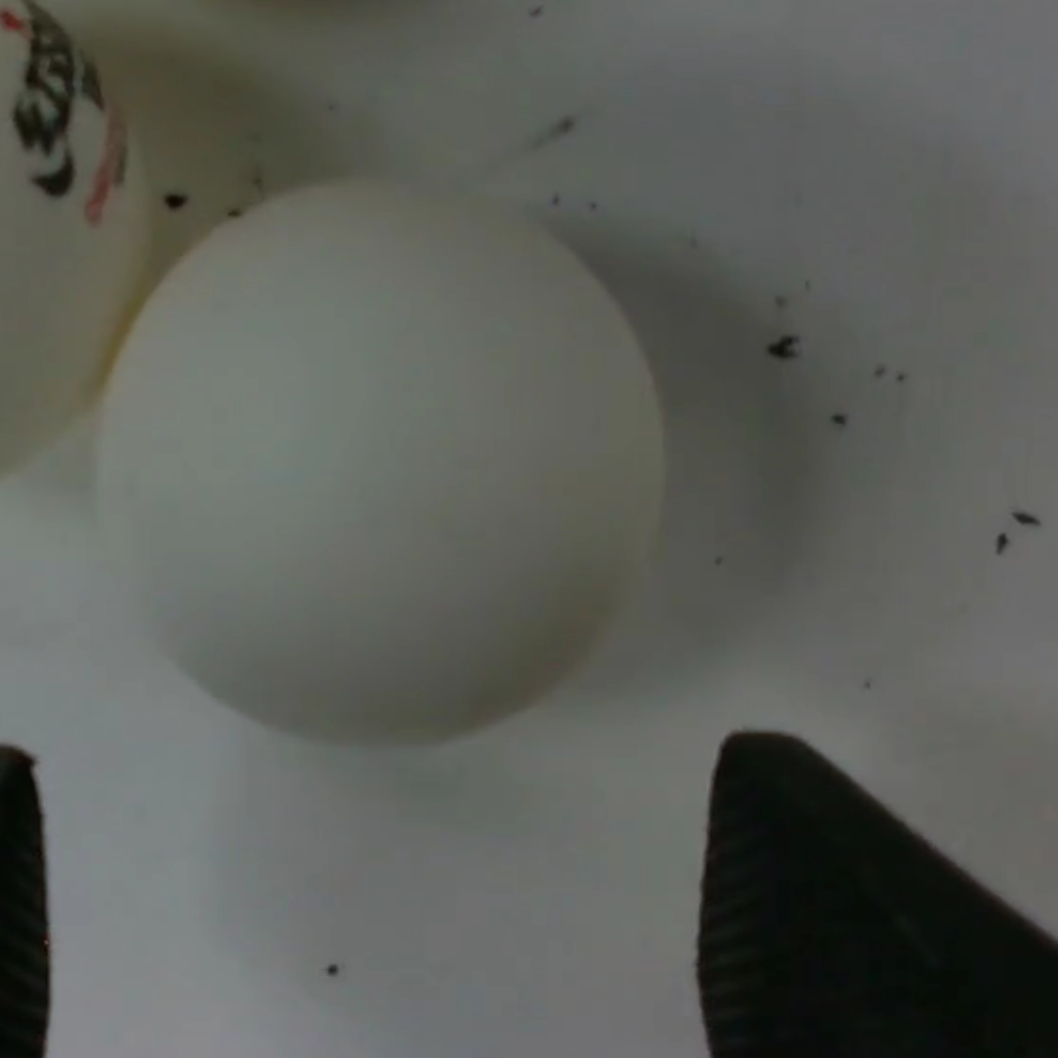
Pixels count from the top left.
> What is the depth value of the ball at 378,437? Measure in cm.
Around 10.4 cm.
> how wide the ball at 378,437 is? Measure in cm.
Around 3.7 cm.
